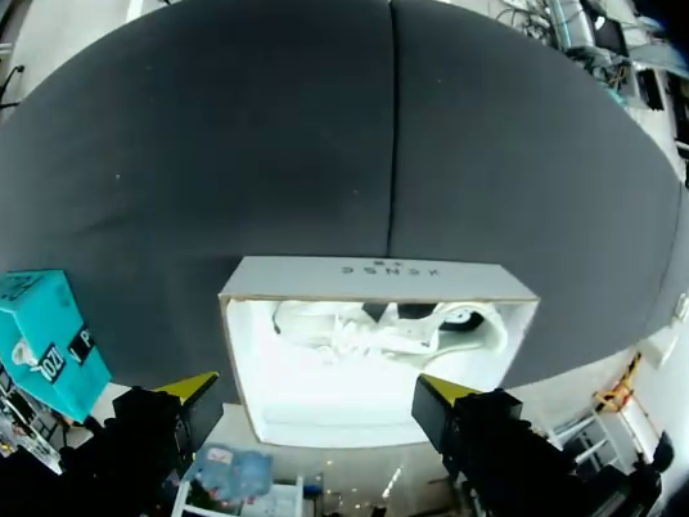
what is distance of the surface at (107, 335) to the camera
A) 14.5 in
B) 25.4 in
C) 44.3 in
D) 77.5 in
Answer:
A) 14.5 in
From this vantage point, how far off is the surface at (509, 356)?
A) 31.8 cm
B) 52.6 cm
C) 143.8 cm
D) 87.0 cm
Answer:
A) 31.8 cm
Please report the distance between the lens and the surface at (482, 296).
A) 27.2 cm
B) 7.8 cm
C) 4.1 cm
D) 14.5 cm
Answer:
A) 27.2 cm
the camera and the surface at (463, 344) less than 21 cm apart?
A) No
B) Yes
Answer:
A) No
